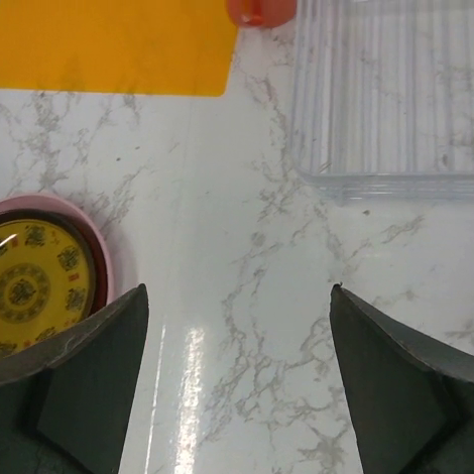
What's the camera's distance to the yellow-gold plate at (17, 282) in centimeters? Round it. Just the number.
37

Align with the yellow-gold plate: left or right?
left

